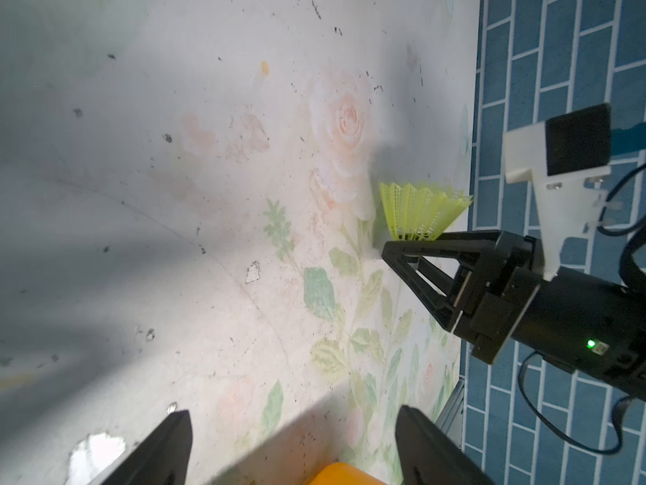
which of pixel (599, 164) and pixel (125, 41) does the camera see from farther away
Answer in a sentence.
As for pixel (599, 164) and pixel (125, 41), the farther away is pixel (599, 164).
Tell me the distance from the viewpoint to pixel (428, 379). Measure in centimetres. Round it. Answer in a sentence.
The distance from the camera to pixel (428, 379) is 43 cm.
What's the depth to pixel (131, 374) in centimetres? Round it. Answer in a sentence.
The z-distance from the camera to pixel (131, 374) is 10 cm.
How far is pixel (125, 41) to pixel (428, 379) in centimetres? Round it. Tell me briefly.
Straight-line distance, pixel (125, 41) to pixel (428, 379): 49 cm.
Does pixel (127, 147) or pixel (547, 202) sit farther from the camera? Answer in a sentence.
Looking at pixel (127, 147) and pixel (547, 202), the one further back is pixel (547, 202).
